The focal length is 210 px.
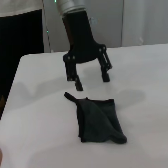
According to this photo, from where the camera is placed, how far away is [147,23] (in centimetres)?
140.4

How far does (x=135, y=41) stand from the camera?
63.46 inches

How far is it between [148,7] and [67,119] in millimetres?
1166

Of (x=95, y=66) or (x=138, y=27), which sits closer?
(x=95, y=66)

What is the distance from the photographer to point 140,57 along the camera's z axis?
680 millimetres

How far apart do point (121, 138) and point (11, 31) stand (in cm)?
84.6

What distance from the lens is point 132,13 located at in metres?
1.615

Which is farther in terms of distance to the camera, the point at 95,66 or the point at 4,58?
the point at 4,58

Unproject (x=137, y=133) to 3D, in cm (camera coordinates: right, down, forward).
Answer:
(10.5, 9.7, 41.6)

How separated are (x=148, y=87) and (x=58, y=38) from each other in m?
1.269

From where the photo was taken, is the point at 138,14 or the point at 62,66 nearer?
the point at 62,66

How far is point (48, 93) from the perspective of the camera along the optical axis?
1.739 feet

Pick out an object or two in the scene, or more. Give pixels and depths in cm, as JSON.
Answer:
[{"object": "rag", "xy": [97, 120], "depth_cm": 41.2}]

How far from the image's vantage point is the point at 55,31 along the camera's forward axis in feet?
5.453

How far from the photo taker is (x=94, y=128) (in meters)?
0.403

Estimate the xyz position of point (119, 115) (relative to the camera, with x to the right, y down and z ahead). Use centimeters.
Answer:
(7.8, 6.8, 45.9)

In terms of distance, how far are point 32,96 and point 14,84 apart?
0.082m

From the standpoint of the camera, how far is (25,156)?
1.236ft
